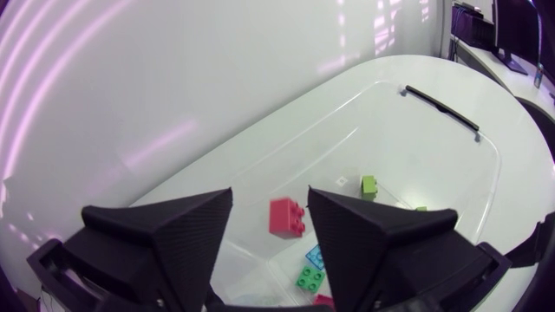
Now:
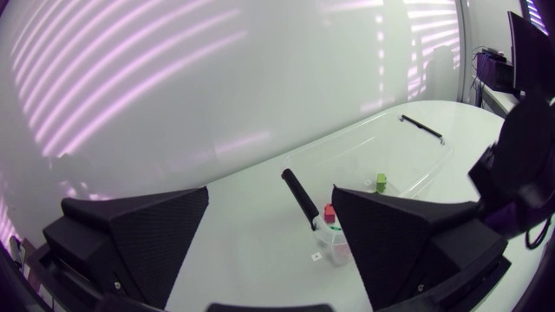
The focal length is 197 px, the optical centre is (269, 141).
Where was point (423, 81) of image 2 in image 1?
[392, 33]
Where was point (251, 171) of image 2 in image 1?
[182, 177]
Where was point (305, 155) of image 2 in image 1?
[248, 145]
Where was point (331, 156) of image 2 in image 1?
[284, 143]
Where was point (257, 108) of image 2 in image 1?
[170, 93]
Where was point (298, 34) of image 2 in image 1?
out of view
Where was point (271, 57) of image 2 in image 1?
[178, 17]
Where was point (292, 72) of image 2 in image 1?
[212, 32]
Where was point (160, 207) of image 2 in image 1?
on the gripper
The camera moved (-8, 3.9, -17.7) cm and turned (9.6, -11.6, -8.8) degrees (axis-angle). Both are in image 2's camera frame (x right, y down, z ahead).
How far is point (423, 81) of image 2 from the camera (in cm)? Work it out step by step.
Match in image 1: (392, 33)
Lens distortion: too large to triangulate
Depth ≈ 76.2 cm
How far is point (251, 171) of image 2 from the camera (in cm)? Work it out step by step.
Match in image 1: (182, 177)
Lens distortion: too large to triangulate
Depth ≈ 63.1 cm
